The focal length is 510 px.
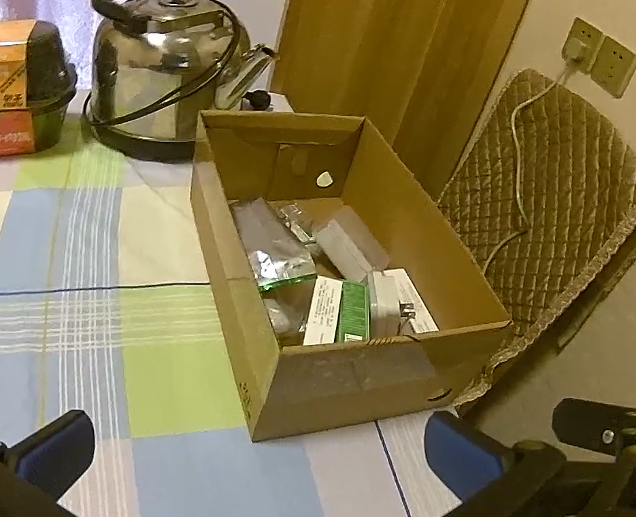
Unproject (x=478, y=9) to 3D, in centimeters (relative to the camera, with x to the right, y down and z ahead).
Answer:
(33.4, -50.3, 90.3)

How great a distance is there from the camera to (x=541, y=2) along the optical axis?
2.893 ft

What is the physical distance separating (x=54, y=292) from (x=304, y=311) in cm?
25.7

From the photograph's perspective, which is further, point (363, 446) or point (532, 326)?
point (532, 326)

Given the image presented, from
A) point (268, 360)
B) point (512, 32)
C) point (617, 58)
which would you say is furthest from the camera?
point (512, 32)

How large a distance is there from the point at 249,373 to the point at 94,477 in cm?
15.3

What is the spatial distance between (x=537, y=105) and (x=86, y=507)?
95.0cm

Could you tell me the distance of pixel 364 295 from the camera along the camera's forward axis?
496 millimetres

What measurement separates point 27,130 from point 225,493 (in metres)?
0.519

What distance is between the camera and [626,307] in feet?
2.523

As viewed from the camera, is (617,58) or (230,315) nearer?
(230,315)

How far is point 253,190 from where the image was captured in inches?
25.32

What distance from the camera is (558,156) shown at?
838mm

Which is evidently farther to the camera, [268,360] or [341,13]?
[341,13]

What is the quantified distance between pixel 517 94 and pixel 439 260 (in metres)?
0.590

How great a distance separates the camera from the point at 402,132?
1074 millimetres

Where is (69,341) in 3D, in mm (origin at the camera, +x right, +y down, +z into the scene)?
(-233, 76, 433)

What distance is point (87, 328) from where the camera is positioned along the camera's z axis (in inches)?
17.75

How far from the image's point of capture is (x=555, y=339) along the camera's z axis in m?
0.916

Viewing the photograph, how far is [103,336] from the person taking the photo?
449 millimetres

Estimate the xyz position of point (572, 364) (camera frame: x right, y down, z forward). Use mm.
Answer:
(499, 194, 882)

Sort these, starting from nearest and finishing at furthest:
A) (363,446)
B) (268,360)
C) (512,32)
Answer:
(268,360)
(363,446)
(512,32)

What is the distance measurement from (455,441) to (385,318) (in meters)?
0.363
